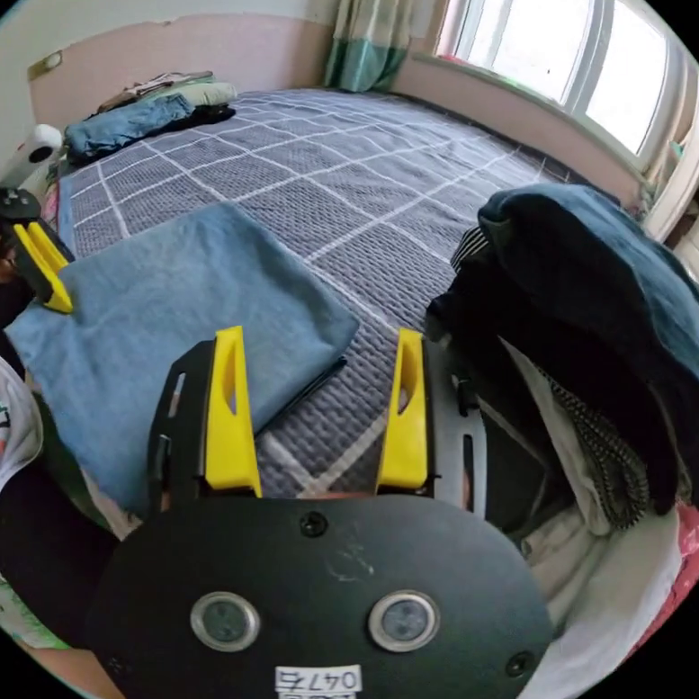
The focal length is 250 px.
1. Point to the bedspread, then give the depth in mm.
(348, 163), 471 mm
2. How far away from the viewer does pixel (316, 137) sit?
Roughly 532 mm from the viewpoint.
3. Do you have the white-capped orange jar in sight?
nope
